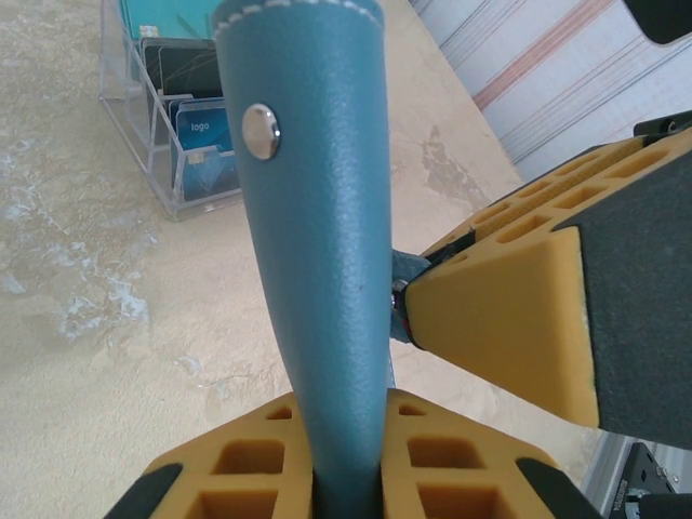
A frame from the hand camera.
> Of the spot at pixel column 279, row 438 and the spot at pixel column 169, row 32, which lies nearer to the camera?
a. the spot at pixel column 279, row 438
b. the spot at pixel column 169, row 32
a
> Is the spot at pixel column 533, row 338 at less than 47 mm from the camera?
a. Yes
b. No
b
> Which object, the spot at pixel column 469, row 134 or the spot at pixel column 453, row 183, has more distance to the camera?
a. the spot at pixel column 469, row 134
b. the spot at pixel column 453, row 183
a
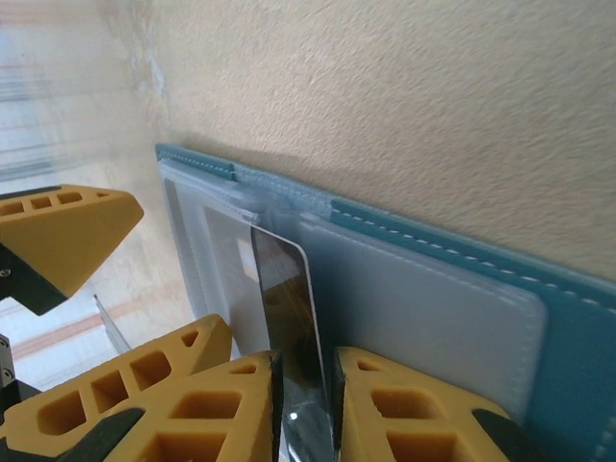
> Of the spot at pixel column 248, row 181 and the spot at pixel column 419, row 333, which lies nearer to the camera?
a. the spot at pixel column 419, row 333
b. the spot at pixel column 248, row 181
a
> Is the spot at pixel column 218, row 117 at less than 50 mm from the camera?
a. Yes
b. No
b
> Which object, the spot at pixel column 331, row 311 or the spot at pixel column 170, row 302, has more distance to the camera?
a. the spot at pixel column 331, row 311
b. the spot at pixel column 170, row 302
b
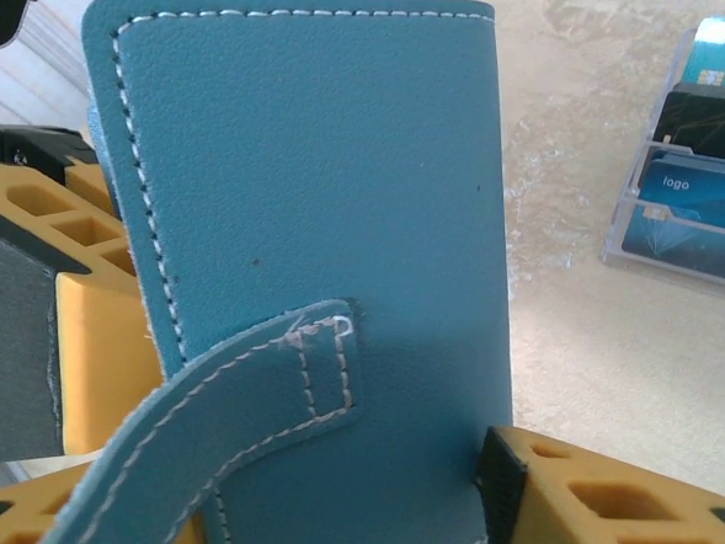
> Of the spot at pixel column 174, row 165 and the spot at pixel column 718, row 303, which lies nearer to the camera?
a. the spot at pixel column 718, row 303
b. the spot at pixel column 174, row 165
b
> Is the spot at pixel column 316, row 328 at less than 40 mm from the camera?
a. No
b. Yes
a
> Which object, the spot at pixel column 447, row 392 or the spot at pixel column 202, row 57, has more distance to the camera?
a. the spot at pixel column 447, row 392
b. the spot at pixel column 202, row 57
a
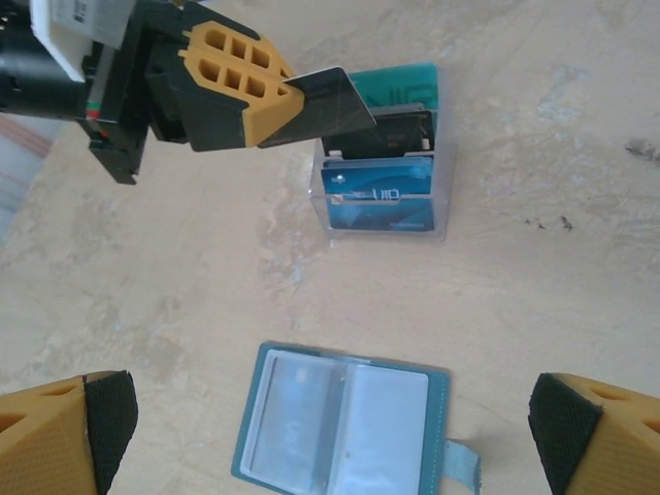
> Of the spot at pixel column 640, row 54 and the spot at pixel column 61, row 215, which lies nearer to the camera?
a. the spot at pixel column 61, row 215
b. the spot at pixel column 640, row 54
b
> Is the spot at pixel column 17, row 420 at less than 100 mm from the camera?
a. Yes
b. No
a
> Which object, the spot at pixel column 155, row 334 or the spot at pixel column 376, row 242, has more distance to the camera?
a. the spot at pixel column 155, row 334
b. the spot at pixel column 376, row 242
a
